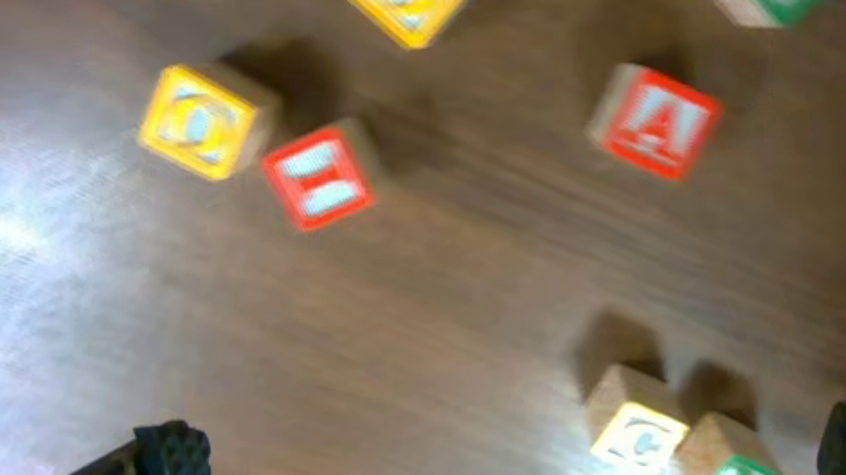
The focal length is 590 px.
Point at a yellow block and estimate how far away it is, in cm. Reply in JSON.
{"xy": [200, 117], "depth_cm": 19.8}
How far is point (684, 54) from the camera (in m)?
0.218
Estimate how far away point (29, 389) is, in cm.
27.3
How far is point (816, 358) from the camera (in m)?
0.263
